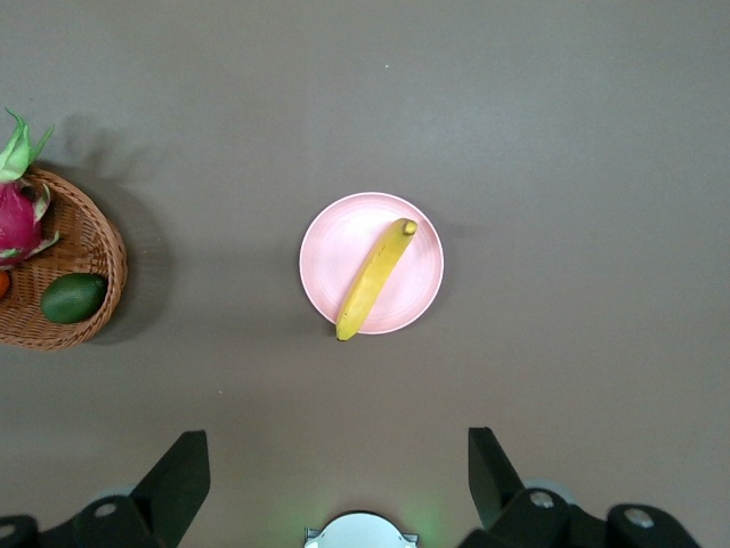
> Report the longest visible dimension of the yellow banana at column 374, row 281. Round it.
19 centimetres
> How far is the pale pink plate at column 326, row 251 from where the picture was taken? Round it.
62 centimetres
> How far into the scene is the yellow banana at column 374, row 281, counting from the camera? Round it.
58 centimetres
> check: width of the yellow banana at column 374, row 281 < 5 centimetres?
yes
